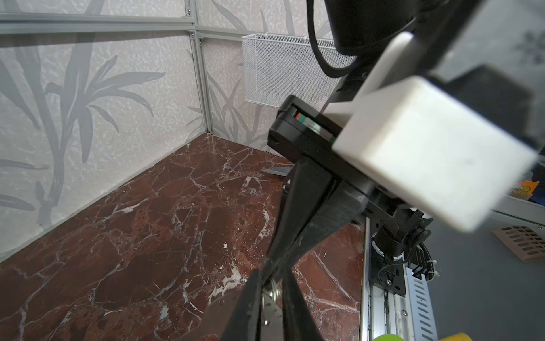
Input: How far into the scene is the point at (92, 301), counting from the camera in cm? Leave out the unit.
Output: 35.8
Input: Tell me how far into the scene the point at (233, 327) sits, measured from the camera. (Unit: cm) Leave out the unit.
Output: 6.1
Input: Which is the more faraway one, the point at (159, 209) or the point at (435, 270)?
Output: point at (159, 209)
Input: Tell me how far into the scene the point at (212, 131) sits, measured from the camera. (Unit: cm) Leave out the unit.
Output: 92.2
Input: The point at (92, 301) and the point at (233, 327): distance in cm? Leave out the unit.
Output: 47.5
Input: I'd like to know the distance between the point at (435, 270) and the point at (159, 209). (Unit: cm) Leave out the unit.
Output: 70.4
